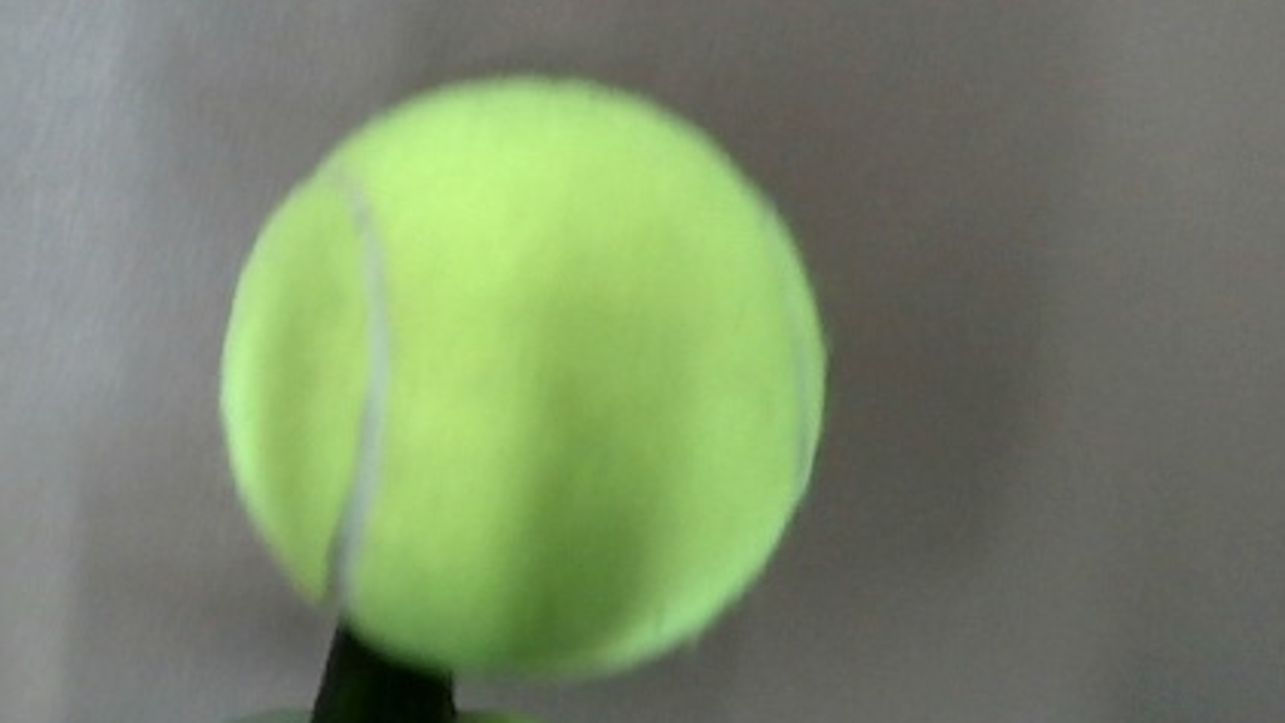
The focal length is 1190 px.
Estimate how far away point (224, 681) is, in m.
0.145
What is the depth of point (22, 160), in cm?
13.4
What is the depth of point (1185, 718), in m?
0.155
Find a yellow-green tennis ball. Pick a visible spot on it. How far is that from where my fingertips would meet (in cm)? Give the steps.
Where the fingertips would meet: pixel (396, 661), depth ≈ 16.4 cm
Yellow-green tennis ball: pixel (526, 361), depth ≈ 11.7 cm
Forward = object depth − fingertip depth = 11.7 − 16.4 = -4.7 cm
Right of the fingertips ≈ 1.6 cm
Down from the fingertips ≈ -4.8 cm
Straight-line distance = √(forward² + right² + down²) = √((-4.7)² + 1.6² + (-4.8)²) = 6.9 cm
